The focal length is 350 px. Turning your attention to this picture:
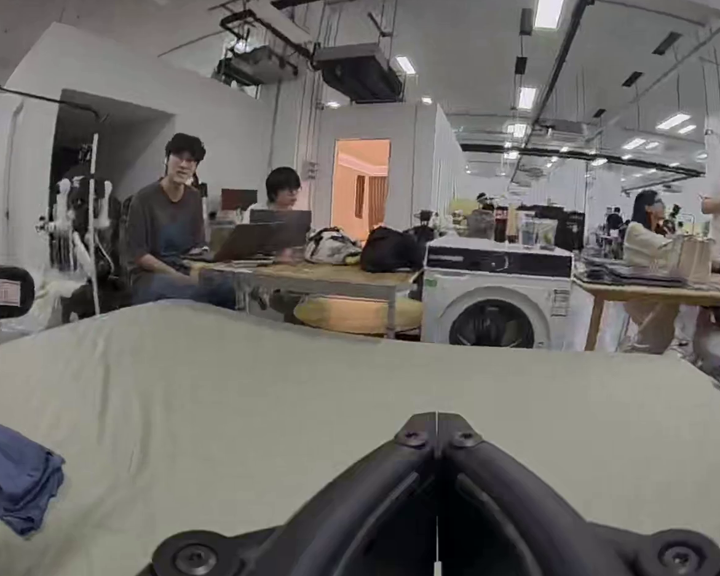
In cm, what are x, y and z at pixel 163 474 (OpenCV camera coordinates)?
(-31.4, 28.2, 44.5)

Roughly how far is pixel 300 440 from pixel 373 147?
6.400 metres

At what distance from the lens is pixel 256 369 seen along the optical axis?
855mm

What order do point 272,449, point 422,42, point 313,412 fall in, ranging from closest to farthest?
1. point 272,449
2. point 313,412
3. point 422,42

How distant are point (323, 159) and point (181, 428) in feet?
21.348

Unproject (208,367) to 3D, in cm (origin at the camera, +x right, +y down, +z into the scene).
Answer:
(-38.9, 20.1, 83.9)

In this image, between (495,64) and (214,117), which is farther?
(495,64)

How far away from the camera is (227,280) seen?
1720mm

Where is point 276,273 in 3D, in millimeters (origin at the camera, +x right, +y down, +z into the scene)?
(-316, -53, 1315)

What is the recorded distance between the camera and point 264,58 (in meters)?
4.750

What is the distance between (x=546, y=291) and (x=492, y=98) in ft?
27.188

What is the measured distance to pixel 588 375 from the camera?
0.764m

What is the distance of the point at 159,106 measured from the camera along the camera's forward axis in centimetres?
411.3

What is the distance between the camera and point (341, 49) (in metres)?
4.553

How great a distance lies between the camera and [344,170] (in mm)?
6548

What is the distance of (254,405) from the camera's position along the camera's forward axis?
2.230 feet

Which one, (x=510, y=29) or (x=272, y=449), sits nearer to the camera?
(x=272, y=449)

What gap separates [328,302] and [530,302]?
3.784 ft

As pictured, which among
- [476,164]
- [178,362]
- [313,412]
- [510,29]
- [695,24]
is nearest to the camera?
[313,412]

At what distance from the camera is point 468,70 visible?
717.8cm

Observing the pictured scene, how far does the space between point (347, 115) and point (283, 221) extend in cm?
547.1

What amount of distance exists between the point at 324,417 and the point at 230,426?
0.589 feet

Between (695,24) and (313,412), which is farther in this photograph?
(695,24)
